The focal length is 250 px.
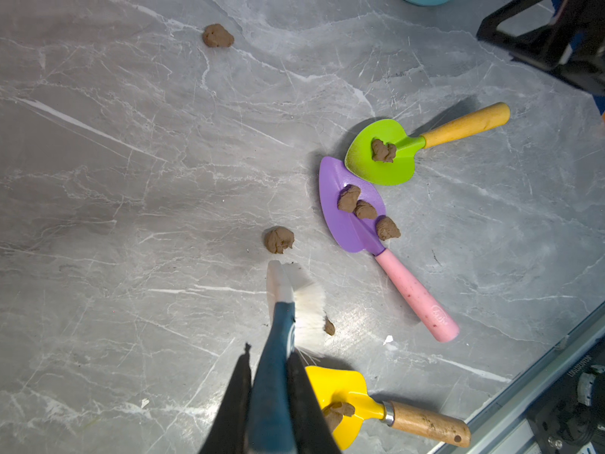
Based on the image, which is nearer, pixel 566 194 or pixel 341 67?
pixel 341 67

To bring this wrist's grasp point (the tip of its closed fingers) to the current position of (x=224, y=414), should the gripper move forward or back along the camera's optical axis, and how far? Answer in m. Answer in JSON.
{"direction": "back", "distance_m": 0.033}

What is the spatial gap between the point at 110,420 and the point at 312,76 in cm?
37.3

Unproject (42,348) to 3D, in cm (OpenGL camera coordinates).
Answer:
(-21.8, -9.6, -18.7)

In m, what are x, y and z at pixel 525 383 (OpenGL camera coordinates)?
(0.269, -0.179, -0.353)

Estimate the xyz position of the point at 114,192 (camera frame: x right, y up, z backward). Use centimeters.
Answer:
(-17.4, 3.0, -21.4)

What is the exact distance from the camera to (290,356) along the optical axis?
8.7cm

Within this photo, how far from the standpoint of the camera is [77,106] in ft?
0.684

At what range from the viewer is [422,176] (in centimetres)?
33.0

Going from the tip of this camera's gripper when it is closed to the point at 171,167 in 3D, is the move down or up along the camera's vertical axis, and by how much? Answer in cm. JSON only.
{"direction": "up", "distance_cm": 10.4}

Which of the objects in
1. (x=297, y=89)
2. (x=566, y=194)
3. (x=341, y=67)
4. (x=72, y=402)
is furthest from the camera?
(x=566, y=194)

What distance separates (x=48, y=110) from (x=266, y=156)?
0.203 m

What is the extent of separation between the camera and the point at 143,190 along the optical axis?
0.222 metres

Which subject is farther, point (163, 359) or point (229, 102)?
point (229, 102)

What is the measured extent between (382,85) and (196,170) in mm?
243

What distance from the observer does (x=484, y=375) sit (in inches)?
13.19

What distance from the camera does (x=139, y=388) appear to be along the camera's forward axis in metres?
0.210

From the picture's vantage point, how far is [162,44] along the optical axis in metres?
0.238

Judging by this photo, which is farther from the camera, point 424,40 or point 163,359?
point 424,40

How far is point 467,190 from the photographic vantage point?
1.151 ft

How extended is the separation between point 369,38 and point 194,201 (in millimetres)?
282

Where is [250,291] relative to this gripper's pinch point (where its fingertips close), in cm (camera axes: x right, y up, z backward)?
(-4.1, -1.1, -15.4)

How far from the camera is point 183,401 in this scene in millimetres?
221

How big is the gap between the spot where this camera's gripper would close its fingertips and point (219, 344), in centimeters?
16.5

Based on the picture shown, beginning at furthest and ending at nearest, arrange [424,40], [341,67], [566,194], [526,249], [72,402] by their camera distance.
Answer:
[566,194], [526,249], [424,40], [341,67], [72,402]

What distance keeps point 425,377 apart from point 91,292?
0.354 metres

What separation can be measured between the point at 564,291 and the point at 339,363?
1.100ft
